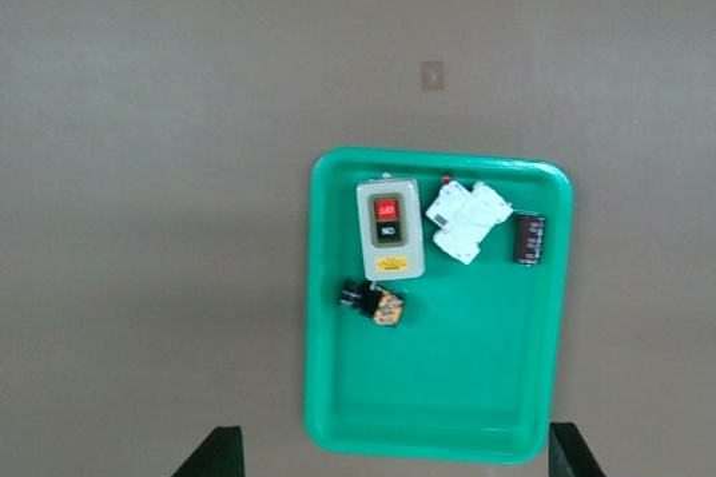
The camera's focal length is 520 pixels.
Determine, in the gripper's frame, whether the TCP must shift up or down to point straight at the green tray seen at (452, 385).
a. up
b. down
b
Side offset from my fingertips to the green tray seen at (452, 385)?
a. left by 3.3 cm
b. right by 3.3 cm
b
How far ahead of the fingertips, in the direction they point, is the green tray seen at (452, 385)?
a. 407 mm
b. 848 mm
a
